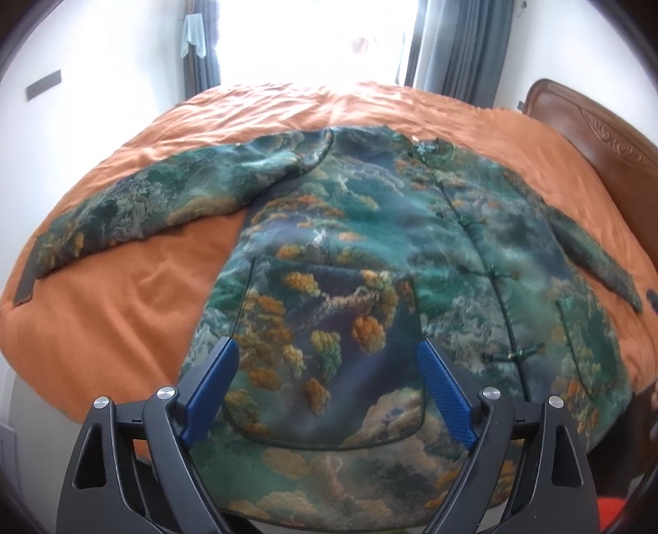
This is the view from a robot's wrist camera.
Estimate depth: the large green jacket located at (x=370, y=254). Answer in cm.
About 23.5 centimeters

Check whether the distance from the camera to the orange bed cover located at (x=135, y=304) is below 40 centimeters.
Yes

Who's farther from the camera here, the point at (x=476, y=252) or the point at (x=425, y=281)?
The point at (x=476, y=252)

